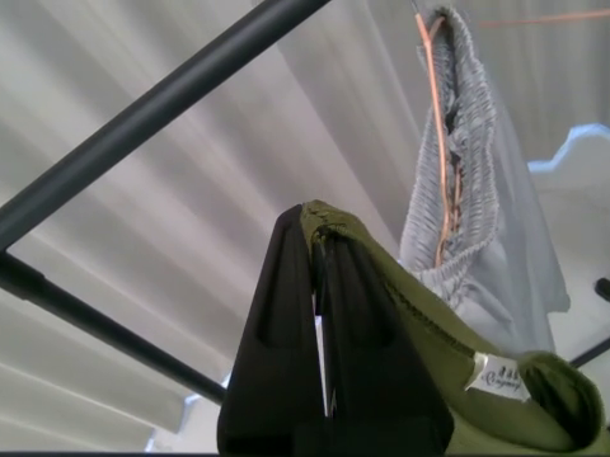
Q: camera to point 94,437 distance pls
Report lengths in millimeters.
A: That's 1281 mm.
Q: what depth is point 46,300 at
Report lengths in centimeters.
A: Close to 32.1 cm.
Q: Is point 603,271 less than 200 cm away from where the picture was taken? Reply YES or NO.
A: YES
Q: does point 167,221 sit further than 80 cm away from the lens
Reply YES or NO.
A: YES
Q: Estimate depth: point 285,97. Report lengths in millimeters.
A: About 933 mm from the camera.
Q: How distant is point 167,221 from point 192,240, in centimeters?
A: Looks like 9.1 cm.
